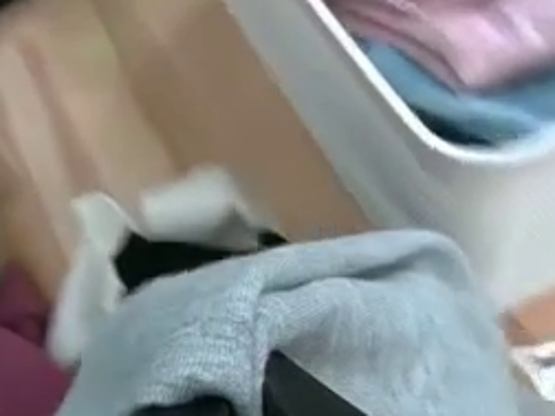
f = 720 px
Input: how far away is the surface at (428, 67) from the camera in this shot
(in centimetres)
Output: About 29.4 centimeters.
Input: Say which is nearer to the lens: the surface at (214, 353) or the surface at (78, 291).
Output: The surface at (214, 353).
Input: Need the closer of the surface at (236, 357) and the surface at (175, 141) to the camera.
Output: The surface at (236, 357).
